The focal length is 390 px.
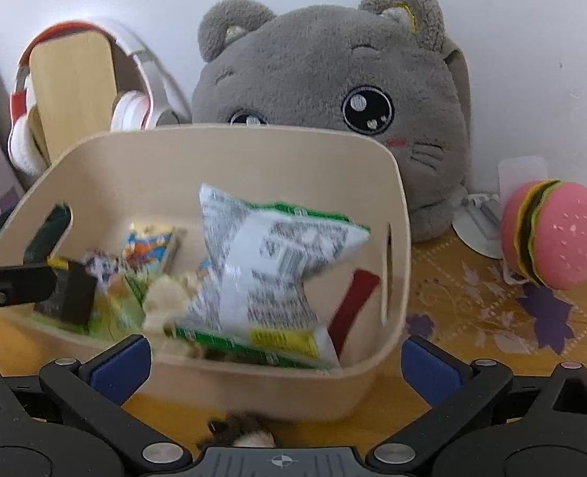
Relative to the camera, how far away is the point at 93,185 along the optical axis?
337 mm

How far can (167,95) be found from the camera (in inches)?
14.90

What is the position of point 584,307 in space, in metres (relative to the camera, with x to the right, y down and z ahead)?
(0.279, 0.063, 0.299)

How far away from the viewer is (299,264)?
18.4 cm

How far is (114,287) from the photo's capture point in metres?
0.266

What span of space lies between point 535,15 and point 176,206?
1.219ft

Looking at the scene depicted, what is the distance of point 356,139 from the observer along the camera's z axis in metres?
0.284

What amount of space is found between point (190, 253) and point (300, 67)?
189mm

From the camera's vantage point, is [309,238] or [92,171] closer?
[309,238]

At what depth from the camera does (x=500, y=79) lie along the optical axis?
0.298m

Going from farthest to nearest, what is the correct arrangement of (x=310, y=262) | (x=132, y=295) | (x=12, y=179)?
(x=12, y=179) > (x=132, y=295) > (x=310, y=262)

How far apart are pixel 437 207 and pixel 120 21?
36.2cm

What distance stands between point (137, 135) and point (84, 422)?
301mm

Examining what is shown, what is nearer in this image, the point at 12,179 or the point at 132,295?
the point at 132,295

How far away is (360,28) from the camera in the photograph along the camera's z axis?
0.270m

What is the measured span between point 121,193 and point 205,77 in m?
0.138

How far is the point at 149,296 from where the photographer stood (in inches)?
10.39

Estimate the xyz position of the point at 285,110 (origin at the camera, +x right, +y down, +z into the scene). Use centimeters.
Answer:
(-0.6, -10.2, 30.3)

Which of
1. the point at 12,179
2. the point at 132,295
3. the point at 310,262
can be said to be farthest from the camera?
the point at 12,179

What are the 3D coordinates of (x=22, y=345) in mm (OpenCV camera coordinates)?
(-255, 100, 300)

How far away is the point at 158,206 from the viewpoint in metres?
0.363

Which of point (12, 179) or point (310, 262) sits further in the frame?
point (12, 179)

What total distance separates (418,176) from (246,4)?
206mm
